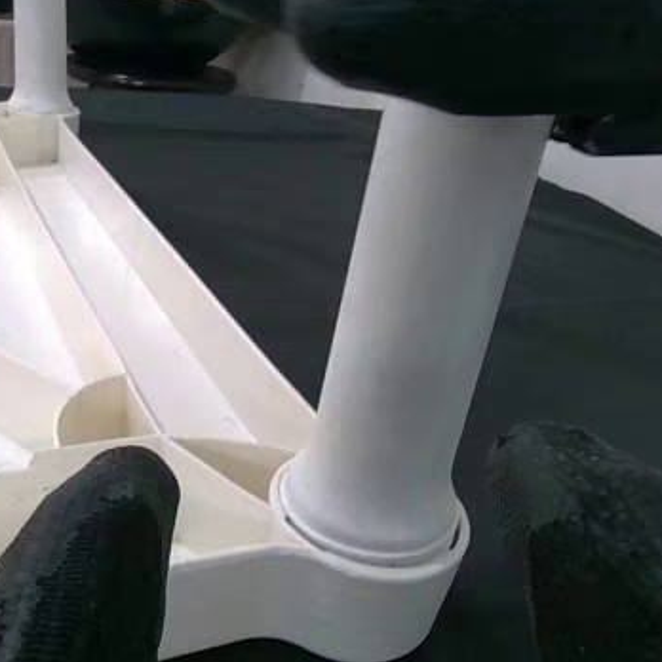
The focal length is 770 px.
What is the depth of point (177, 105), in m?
0.809
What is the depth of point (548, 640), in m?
0.081
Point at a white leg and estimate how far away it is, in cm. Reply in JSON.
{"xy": [369, 493], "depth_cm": 19.7}
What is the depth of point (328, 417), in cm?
20.2
